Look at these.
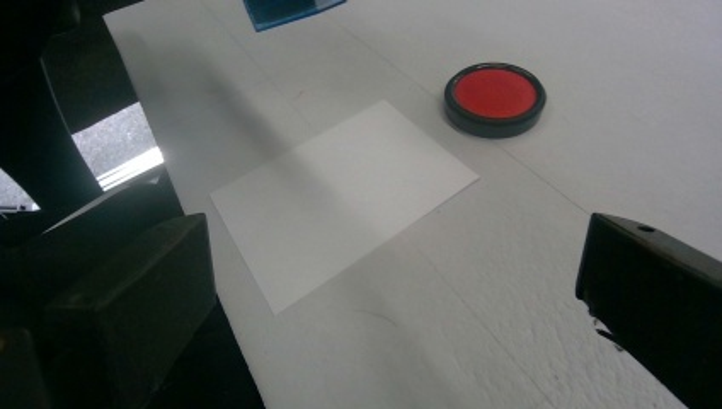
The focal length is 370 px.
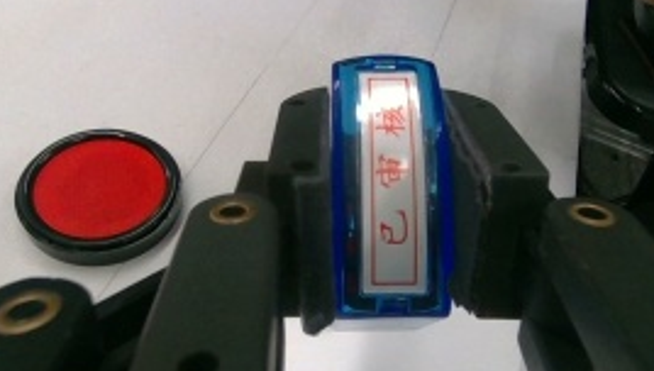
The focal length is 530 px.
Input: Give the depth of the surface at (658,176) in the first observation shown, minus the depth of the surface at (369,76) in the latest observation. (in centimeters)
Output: 11.0 centimeters.
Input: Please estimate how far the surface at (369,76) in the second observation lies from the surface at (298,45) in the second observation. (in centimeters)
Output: Approx. 24.7 centimeters.
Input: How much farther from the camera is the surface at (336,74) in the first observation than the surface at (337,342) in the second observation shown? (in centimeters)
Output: 8.9 centimeters.
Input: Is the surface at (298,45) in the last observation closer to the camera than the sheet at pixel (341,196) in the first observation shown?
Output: No.
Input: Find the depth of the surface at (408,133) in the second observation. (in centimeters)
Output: Approx. 10.3 centimeters.
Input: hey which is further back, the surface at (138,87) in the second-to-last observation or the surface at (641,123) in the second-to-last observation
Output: The surface at (138,87) in the second-to-last observation.
